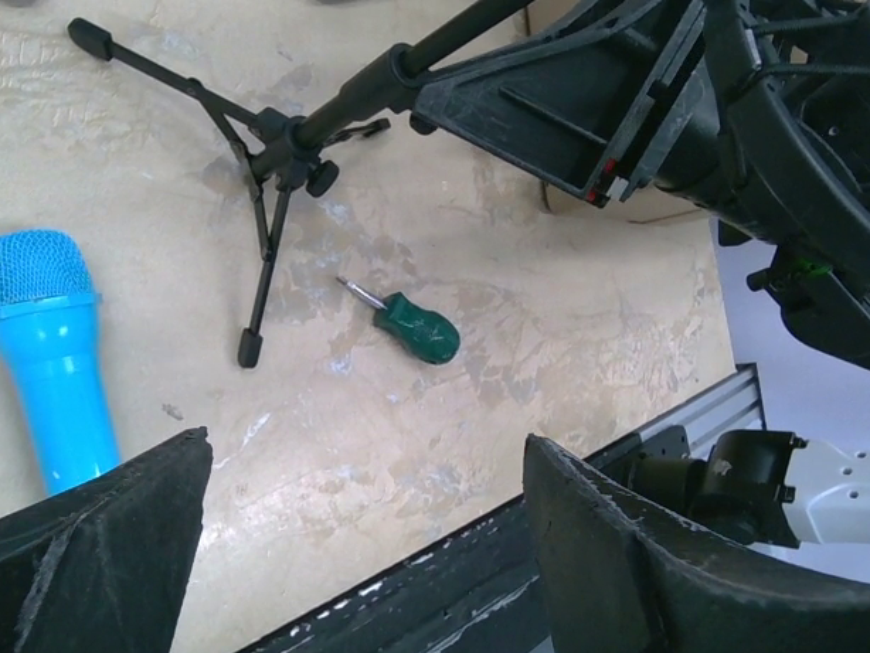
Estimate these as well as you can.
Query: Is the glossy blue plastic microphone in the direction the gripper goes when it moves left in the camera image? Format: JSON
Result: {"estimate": "yes"}
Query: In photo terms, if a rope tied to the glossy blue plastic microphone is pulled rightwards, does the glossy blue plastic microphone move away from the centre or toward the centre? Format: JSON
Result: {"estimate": "toward the centre"}
